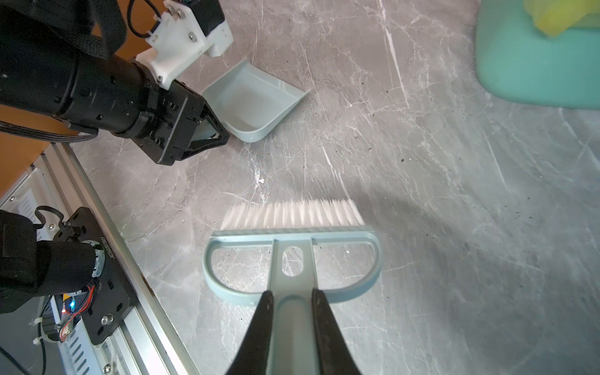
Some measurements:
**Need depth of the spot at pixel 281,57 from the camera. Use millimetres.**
346 mm

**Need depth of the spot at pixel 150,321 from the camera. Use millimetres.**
267 mm

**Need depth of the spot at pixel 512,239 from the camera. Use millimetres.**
197 mm

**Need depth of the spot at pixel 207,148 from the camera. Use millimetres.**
255 mm

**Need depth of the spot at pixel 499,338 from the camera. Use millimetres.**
179 mm

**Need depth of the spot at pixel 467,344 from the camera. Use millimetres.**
183 mm

